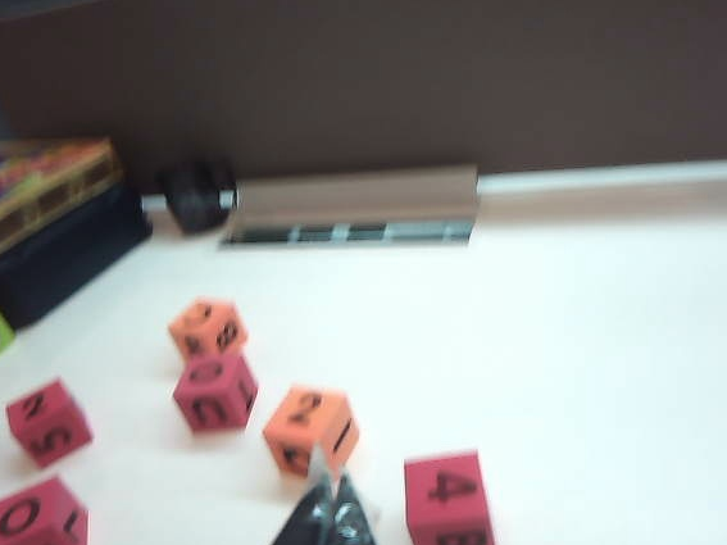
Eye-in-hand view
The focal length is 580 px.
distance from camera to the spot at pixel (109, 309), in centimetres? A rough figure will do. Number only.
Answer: 77
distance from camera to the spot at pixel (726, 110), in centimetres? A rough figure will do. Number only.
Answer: 63
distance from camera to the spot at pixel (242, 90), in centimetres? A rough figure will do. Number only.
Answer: 81
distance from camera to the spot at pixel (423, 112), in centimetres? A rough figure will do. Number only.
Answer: 75
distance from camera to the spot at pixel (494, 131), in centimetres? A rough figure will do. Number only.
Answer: 73
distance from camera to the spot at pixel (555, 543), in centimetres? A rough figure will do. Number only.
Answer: 38
